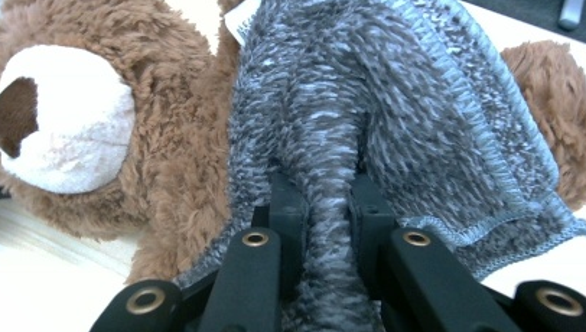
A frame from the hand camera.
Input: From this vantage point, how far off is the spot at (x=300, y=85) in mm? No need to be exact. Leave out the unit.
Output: 89
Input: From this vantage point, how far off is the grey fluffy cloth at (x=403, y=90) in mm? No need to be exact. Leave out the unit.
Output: 87
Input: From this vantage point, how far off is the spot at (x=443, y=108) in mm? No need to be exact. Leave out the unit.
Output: 87
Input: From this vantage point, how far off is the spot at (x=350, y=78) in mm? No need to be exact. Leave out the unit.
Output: 89
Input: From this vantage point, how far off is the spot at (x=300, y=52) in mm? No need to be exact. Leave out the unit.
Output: 92
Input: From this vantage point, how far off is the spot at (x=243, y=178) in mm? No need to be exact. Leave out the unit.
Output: 102
